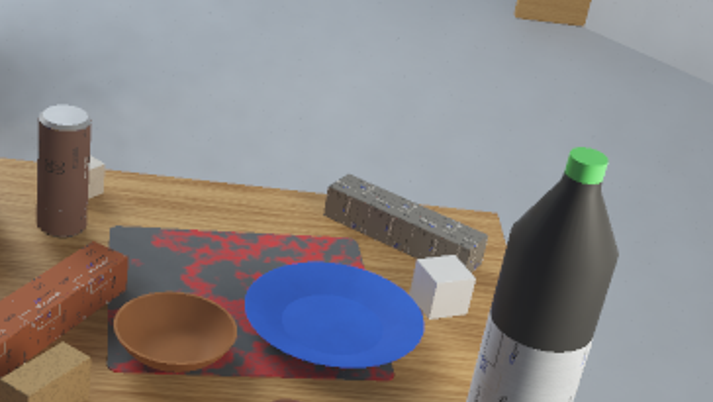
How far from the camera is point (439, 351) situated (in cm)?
127.5

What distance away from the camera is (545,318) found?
3.332ft

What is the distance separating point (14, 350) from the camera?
1.131 meters

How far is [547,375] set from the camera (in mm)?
1042

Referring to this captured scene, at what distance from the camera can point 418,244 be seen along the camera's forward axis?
1.413 meters

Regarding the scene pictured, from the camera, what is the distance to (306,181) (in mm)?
2970

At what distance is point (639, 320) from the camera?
8.764 ft
